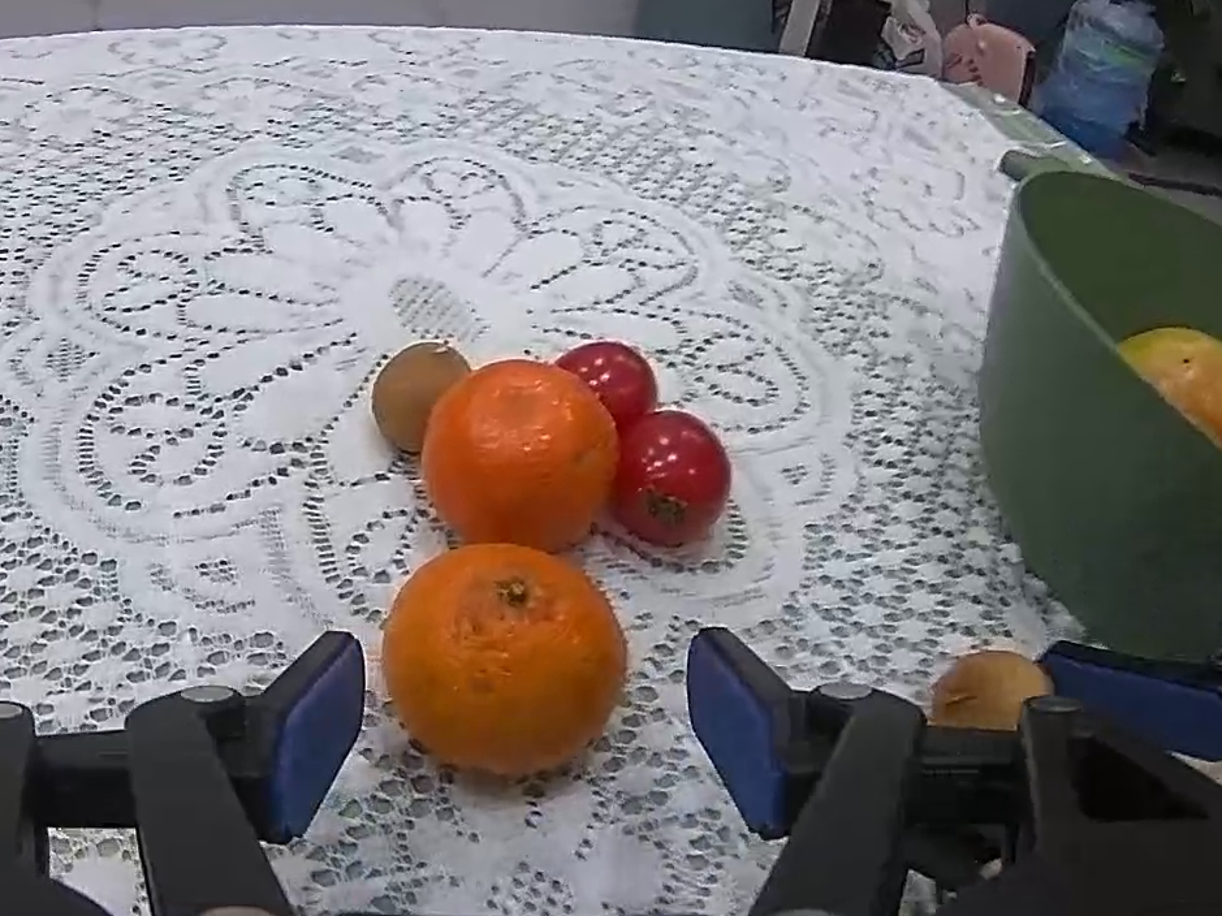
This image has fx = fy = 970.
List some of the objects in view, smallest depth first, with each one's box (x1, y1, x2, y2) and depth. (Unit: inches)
red cherry: [610, 410, 731, 546], 8.5 in
red cherry: [557, 341, 659, 431], 9.5 in

